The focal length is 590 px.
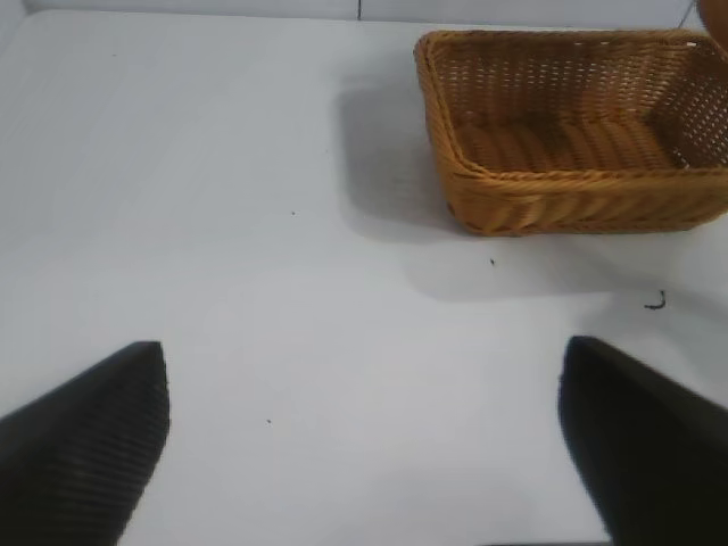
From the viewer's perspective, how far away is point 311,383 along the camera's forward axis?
15.49 inches

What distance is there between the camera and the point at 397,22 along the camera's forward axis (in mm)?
685

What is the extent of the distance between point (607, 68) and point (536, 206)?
20.8cm

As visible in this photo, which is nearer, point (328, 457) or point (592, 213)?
point (328, 457)

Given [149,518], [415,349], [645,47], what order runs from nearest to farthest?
[149,518] < [415,349] < [645,47]

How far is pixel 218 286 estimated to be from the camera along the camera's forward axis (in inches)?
17.23

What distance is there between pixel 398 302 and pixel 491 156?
18.4cm

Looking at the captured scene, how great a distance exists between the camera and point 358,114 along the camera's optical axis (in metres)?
0.58

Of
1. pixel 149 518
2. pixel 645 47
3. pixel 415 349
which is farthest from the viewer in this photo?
pixel 645 47

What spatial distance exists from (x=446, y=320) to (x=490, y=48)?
0.832 ft

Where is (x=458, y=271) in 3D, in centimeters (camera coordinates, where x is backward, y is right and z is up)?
(-46.1, 6.9, -1.1)

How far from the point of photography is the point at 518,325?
1.424ft

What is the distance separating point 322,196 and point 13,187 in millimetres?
253

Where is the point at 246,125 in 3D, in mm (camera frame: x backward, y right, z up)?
(-555, -118, 125)

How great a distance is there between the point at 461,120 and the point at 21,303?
15.78 inches

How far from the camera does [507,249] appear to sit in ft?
1.56

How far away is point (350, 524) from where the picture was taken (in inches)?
13.44

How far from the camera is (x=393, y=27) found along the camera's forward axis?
0.68 metres

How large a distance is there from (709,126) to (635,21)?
0.26 m

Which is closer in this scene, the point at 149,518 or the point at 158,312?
the point at 149,518

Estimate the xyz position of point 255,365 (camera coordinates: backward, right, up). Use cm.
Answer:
(-39.9, -7.8, -7.3)

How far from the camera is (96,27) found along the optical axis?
0.64 m

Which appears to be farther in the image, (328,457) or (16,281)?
(16,281)
